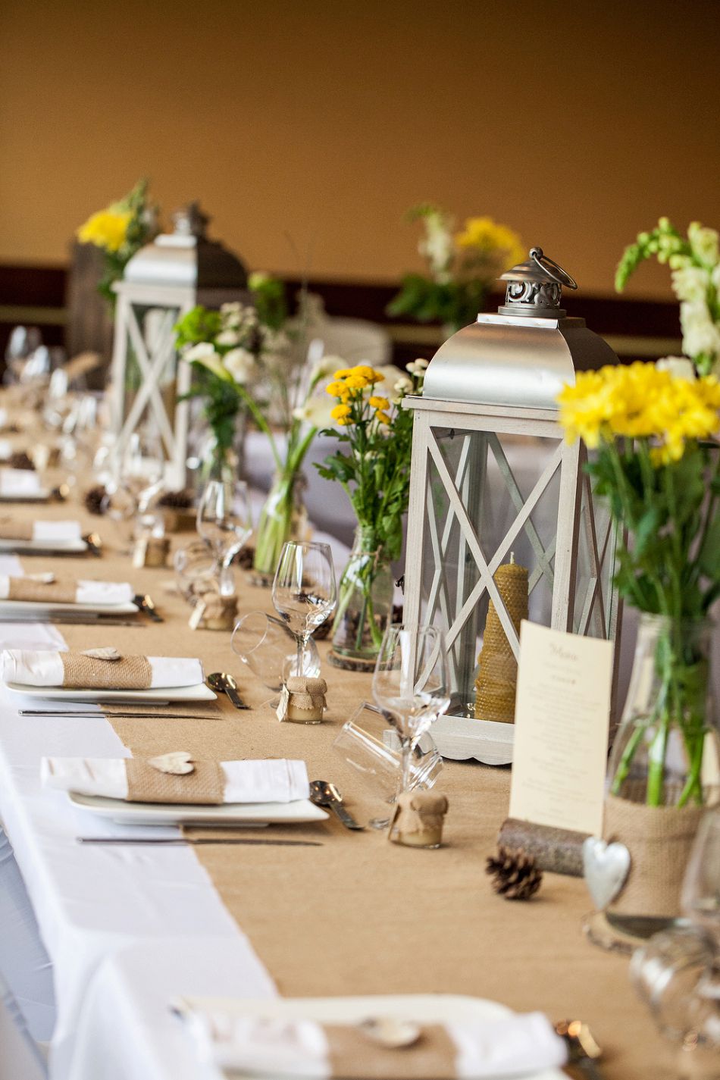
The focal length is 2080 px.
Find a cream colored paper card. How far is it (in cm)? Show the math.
Pixel: (561, 728)
Edge pixels: (559, 828), (564, 633)
Apparent size = sqrt((564 - 559)^2 + (828 - 633)^2) = 195 px
Physical size ≈ 17.1 cm
Distance from the camera = focal length * physical size / apparent size = 2080 * 17.1 / 195 = 182.4 cm
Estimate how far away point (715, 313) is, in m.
2.017
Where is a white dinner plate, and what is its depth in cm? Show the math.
Pixel: (200, 811)
Edge pixels: (70, 800), (327, 815)
Apparent size = sqrt((327 - 70)^2 + (815 - 800)^2) = 257 px
Physical size ≈ 23.2 cm
Distance from the camera = focal length * physical size / apparent size = 2080 * 23.2 / 257 = 187.8 cm
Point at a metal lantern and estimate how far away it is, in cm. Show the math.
Pixel: (504, 480)
Edge pixels: (508, 757), (534, 248)
Apparent size = sqrt((534 - 508)^2 + (757 - 248)^2) = 510 px
Physical size ≈ 52.4 cm
Distance from the camera = focal length * physical size / apparent size = 2080 * 52.4 / 510 = 213.7 cm
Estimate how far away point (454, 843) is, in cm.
191.1
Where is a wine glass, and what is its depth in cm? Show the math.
Pixel: (411, 686)
Edge pixels: (407, 790), (414, 627)
Apparent size = sqrt((414 - 407)^2 + (790 - 627)^2) = 163 px
Physical size ≈ 15.2 cm
Distance from the camera = focal length * physical size / apparent size = 2080 * 15.2 / 163 = 194.0 cm
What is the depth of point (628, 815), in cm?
170.7
